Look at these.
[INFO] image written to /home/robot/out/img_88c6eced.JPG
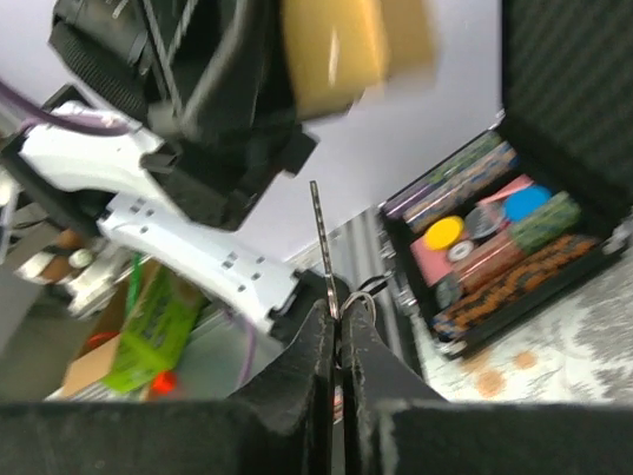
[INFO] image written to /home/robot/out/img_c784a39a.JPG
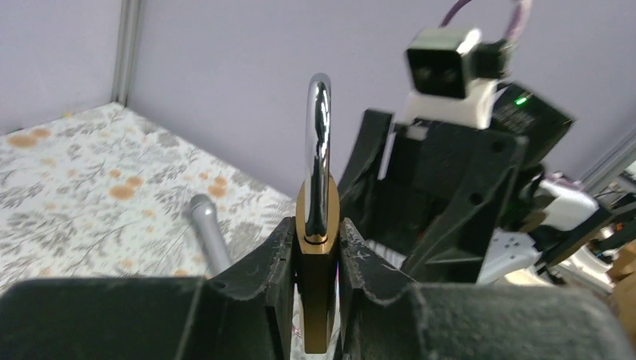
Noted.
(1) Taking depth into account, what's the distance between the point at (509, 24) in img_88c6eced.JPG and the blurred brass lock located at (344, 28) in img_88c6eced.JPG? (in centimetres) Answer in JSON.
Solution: {"estimate_cm": 62.6}
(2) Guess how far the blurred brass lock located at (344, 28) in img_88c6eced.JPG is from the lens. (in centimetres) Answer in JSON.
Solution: {"estimate_cm": 8.0}
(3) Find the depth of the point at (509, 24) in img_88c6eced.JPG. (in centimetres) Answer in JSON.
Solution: {"estimate_cm": 61.5}
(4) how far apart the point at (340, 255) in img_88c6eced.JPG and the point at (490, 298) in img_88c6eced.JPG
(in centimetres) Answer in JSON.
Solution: {"estimate_cm": 32.9}
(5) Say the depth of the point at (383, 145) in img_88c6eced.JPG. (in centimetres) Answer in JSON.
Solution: {"estimate_cm": 74.3}
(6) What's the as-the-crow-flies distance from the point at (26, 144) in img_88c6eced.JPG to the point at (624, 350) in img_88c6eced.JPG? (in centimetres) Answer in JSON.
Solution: {"estimate_cm": 52.4}
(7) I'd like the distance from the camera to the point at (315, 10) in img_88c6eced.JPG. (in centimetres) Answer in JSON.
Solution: {"estimate_cm": 8.8}
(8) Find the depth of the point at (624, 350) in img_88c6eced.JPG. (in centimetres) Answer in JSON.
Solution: {"estimate_cm": 40.4}
